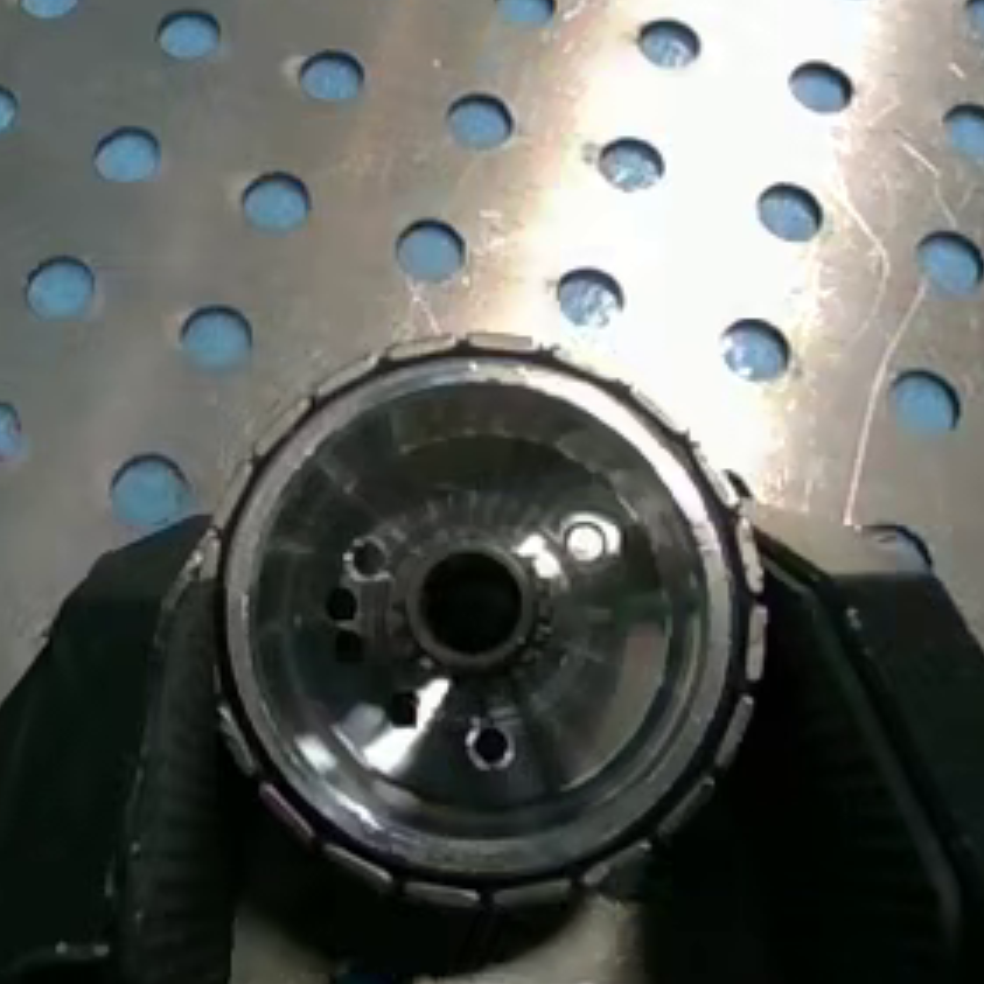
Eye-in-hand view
the roller at (484, 632) span across (meters) = 0.039
range to the roller at (484, 632) (meters) = 0.097
